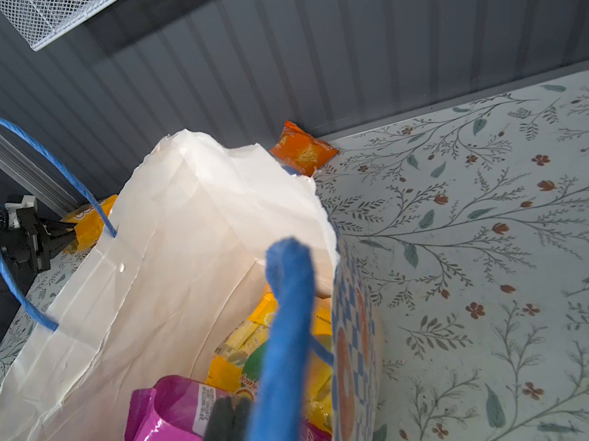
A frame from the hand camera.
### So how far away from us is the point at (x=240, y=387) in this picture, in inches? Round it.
It's about 11 in away.

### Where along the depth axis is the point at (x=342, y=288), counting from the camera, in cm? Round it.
It's about 15 cm away.

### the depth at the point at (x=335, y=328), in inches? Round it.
Depth: 5 in.

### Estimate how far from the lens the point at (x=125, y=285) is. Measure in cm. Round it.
I'd estimate 25 cm.

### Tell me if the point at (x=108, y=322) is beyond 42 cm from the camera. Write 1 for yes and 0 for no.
0

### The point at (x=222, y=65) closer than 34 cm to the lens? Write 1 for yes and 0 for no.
0

